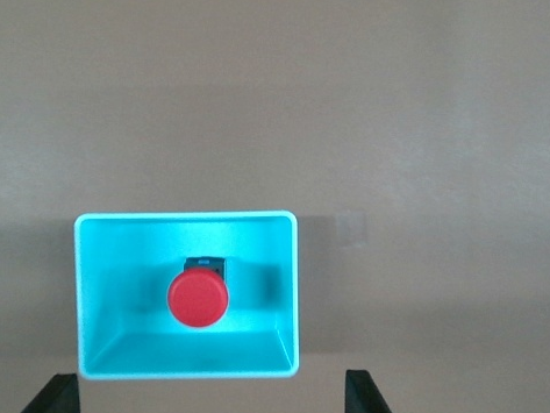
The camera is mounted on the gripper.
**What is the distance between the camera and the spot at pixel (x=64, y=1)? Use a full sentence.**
From where the picture was taken, the spot at pixel (x=64, y=1) is about 0.348m away.

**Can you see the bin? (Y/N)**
Y.

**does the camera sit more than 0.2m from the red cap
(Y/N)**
Y.

